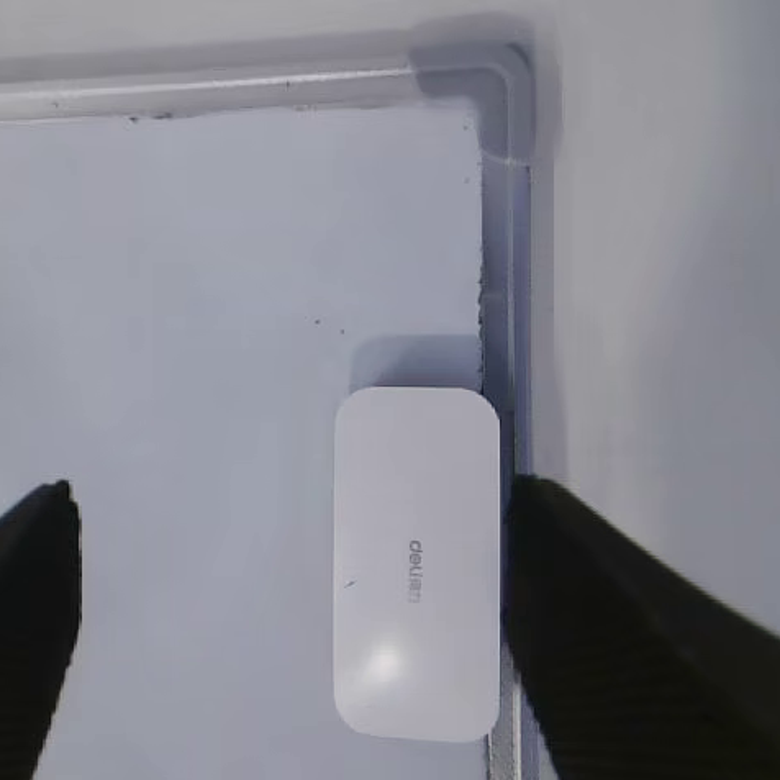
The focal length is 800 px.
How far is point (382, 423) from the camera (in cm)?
30.9
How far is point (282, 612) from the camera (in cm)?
34.1
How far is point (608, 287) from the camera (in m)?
0.321
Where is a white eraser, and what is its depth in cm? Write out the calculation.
Position in the image: (417, 449)
Edges: (415, 737), (418, 388)
Apparent span = sqrt((418 - 415)^2 + (737 - 388)^2) = 349 px
Physical span ≈ 13.6 cm
Depth = focal length * physical span / apparent span = 800 * 13.6 / 349 = 31.2 cm
